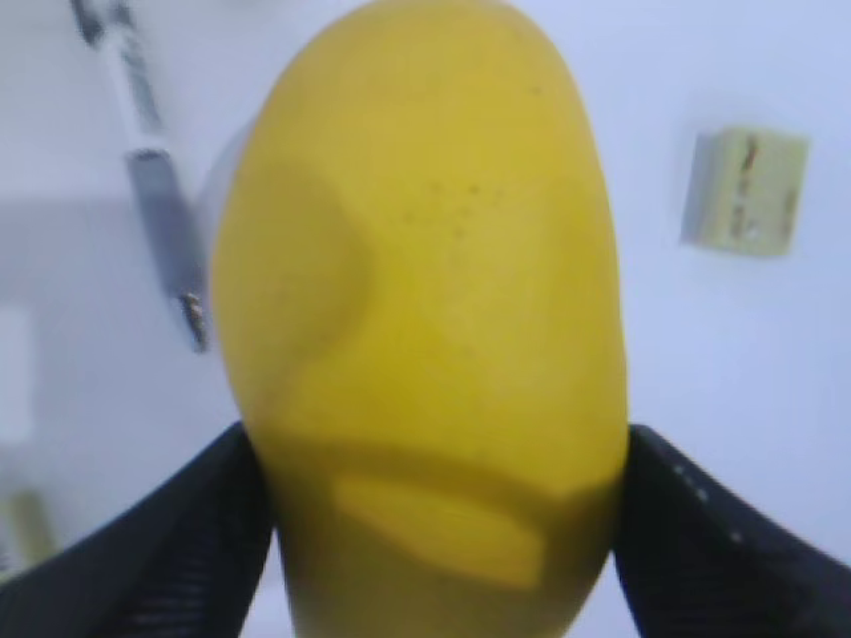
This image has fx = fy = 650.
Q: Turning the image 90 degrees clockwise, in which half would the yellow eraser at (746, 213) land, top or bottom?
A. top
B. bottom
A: B. bottom
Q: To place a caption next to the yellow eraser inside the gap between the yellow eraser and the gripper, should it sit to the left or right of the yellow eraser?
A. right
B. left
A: B. left
